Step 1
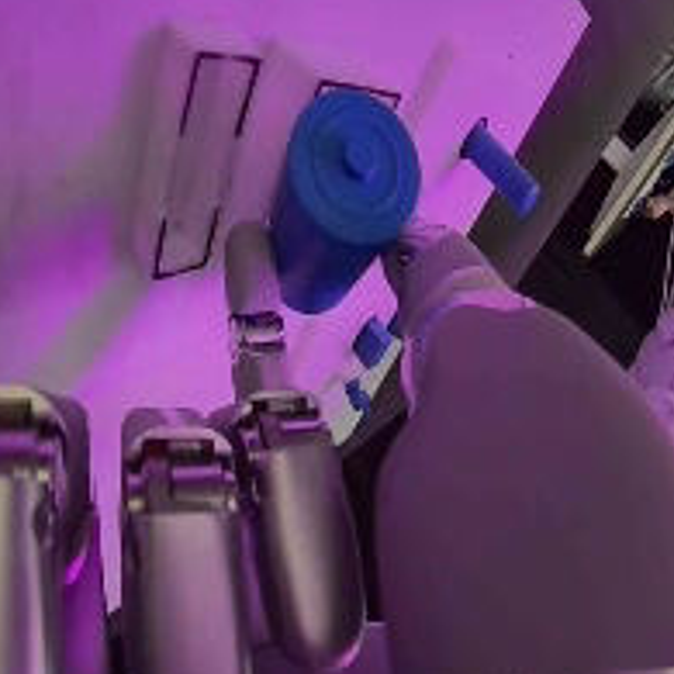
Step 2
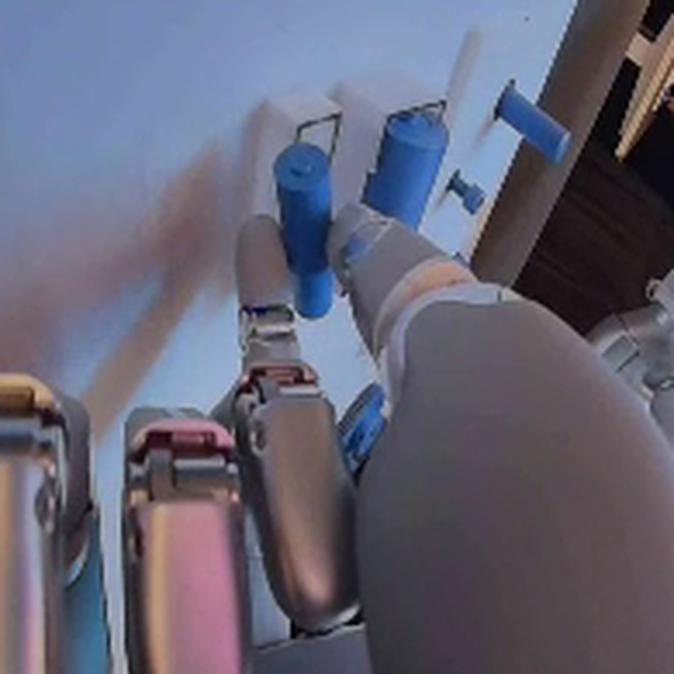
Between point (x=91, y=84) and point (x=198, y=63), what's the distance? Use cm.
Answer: Approx. 2.7 cm
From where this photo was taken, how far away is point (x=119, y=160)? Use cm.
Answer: Approx. 10.0 cm
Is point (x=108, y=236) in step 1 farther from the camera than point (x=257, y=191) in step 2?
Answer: Nope
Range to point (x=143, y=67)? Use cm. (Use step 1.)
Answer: Approx. 9.7 cm
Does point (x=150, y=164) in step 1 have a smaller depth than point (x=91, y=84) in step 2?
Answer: Nope
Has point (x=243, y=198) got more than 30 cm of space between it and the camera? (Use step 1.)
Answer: Nope
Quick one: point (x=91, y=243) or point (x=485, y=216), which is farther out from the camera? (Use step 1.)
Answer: Point (x=485, y=216)
